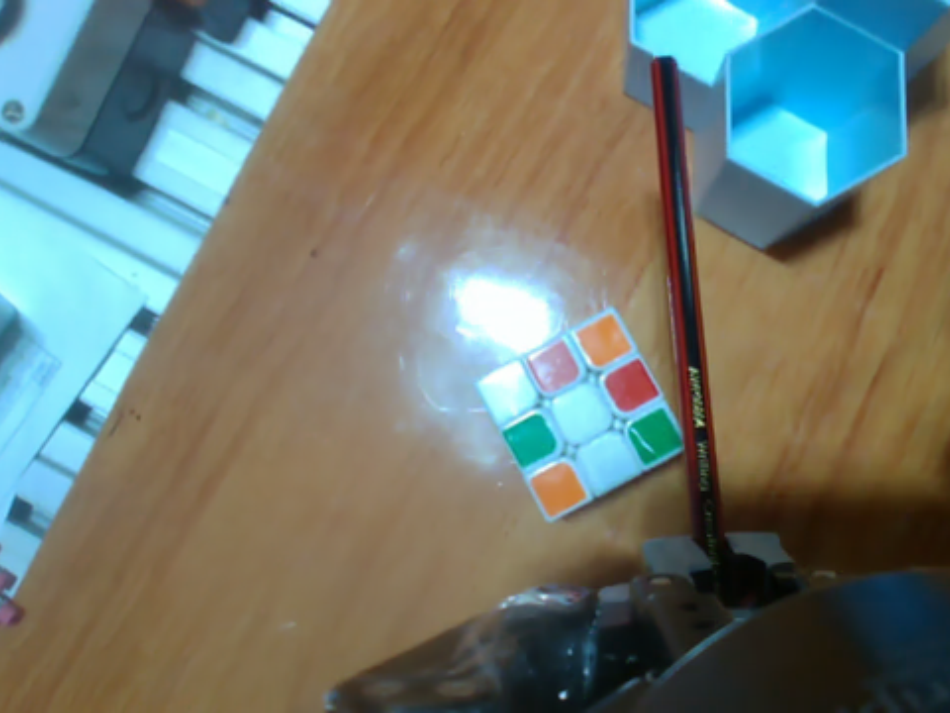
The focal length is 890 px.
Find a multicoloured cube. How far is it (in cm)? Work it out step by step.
Pixel: (582, 414)
Edges: (512, 452), (654, 377)
Apparent size = √((654 - 512)² + (452 - 377)²) = 161 px
Actual size ≈ 5.4 cm
Depth = focal length · actual size / apparent size = 890 · 5.4 / 161 = 29.9 cm
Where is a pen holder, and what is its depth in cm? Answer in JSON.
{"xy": [814, 100], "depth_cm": 33.8}
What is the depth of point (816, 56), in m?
0.309
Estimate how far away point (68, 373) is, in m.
0.360
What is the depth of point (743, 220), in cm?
33.3
